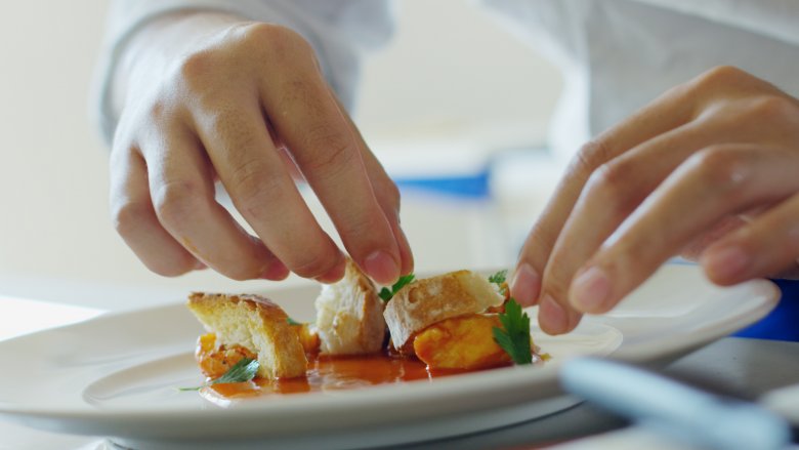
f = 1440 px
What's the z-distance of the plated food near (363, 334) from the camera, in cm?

About 56.9 cm.

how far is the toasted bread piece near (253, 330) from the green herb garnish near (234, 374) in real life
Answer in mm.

About 25 mm.

